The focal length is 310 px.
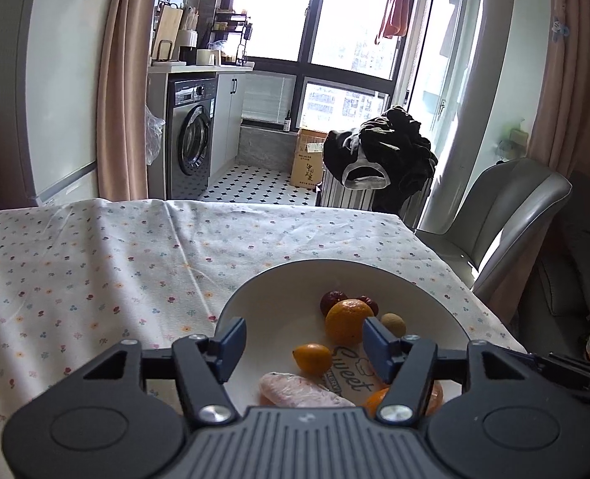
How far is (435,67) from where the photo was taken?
1576 mm

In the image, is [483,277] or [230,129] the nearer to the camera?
[483,277]

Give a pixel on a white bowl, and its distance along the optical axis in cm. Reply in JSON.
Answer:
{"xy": [268, 289], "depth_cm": 25.7}

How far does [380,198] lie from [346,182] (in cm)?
15.0

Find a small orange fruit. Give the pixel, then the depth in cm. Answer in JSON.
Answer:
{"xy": [311, 357], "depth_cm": 20.9}

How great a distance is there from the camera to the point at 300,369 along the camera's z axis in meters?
0.220

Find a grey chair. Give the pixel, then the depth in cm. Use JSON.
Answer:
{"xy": [512, 218], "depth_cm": 81.3}

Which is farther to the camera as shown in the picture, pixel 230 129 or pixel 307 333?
pixel 230 129

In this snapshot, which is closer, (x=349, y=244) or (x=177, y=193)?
(x=349, y=244)

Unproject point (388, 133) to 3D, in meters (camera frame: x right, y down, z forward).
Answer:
(0.345, -0.398, 1.073)

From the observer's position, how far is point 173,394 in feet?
0.591

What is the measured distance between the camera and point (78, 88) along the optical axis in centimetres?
73.1

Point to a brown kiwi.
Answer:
(392, 323)

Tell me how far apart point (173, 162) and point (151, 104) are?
0.361 meters

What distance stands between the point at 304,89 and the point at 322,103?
0.208m

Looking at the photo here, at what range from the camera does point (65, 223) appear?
13.30 inches

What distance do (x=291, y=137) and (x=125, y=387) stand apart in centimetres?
265.8

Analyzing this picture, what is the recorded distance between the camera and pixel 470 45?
1.023m

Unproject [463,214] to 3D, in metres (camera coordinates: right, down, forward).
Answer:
(0.665, -0.103, 1.093)

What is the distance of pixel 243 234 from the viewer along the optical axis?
15.29 inches

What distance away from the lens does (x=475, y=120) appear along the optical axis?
98.6 centimetres
